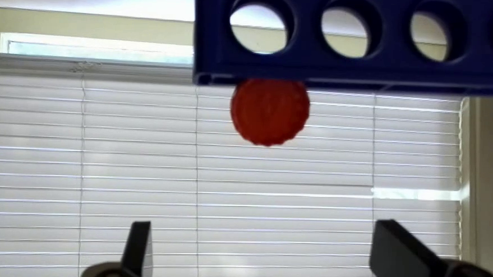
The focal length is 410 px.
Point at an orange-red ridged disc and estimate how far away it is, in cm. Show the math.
Pixel: (270, 102)
Edges: (230, 110), (308, 115)
Apparent span = sqrt((308 - 230)**2 + (115 - 110)**2) = 78 px
Actual span ~ 3.1 cm
Distance = focal length * actual span / apparent span = 410 * 3.1 / 78 = 16.3 cm
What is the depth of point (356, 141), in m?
0.758
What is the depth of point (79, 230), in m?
0.678
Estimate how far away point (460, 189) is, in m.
0.789
